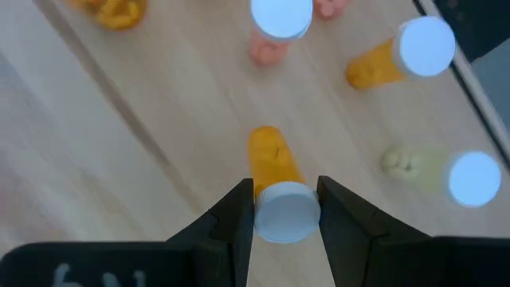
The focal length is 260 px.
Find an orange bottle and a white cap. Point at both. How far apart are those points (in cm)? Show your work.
Orange bottle: at (117, 14), depth ~ 15.2 cm
White cap: at (288, 208), depth ~ 9.6 cm
Offset across the image ~ 13.8 cm
Depth offset = 15.2 - 9.6 = 5.6 cm
Total distance = sqrt(offset across the image**2 + depth offset**2) = sqrt(13.8**2 + 5.6**2) = 14.9 cm
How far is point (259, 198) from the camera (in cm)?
9.7
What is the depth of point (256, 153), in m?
0.138
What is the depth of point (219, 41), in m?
0.167
